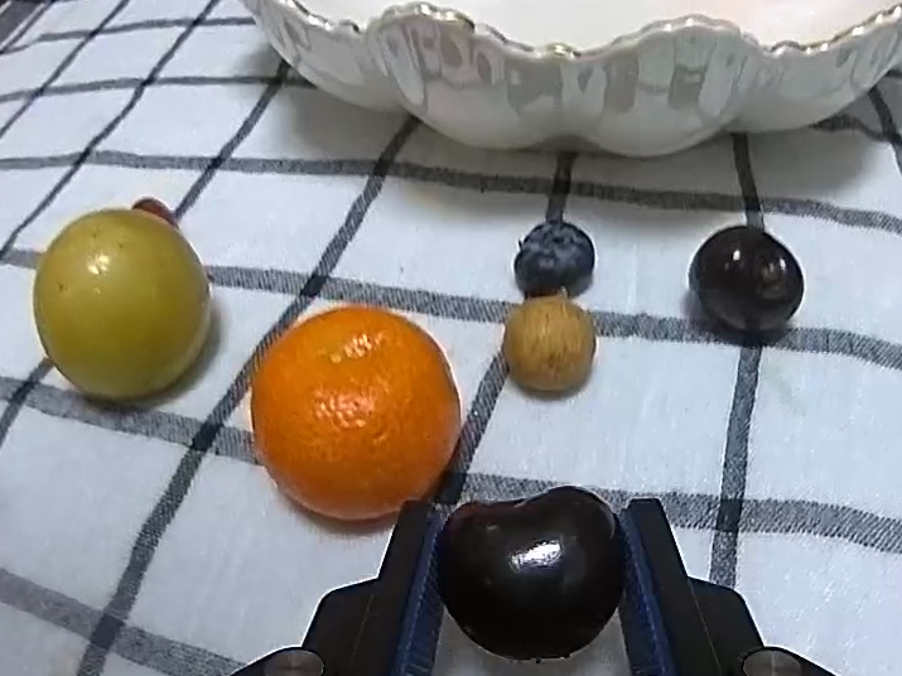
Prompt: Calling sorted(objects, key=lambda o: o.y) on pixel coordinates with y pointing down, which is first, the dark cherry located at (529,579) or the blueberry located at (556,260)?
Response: the blueberry

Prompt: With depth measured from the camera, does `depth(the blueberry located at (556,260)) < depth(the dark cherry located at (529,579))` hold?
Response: no

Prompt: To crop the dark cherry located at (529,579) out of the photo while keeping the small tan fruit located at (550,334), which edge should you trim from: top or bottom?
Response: bottom

